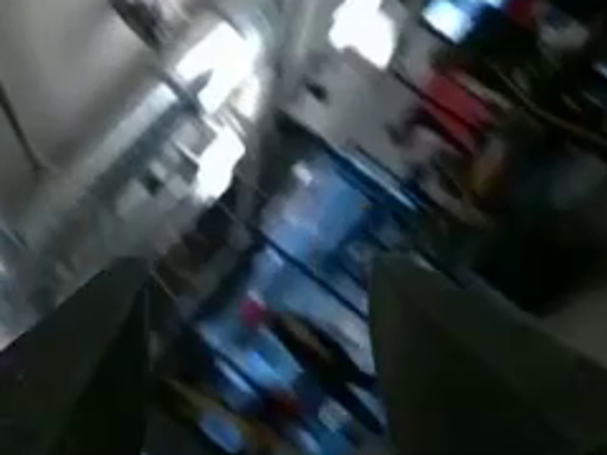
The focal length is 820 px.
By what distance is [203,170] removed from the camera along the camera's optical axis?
14.080 feet

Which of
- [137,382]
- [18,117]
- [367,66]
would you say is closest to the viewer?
[137,382]

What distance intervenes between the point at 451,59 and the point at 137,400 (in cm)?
458.1

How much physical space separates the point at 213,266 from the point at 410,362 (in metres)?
4.251

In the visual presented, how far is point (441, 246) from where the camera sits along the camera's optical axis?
4.434 m

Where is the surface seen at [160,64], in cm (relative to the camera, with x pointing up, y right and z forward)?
(74.8, -65.9, 368.1)

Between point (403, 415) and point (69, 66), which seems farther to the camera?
point (69, 66)

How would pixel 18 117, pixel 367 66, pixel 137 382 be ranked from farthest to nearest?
pixel 367 66 → pixel 18 117 → pixel 137 382

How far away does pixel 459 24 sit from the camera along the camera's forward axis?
450.1 cm

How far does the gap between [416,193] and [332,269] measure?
0.601m

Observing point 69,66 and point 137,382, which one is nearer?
point 137,382

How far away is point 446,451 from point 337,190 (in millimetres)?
4387

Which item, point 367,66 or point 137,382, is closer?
point 137,382

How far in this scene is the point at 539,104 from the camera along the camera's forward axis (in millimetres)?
4441

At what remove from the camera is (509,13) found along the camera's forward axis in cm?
448.5

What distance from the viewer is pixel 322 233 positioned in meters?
4.417

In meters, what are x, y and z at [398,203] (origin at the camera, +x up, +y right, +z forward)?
(0.135, 0.485, 4.466)

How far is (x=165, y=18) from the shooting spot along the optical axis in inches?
138.34

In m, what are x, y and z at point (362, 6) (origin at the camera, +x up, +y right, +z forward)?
(1.226, 0.321, 4.534)

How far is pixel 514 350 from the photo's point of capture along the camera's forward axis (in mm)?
81

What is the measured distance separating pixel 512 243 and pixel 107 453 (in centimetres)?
446.5

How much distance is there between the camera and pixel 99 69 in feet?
11.115
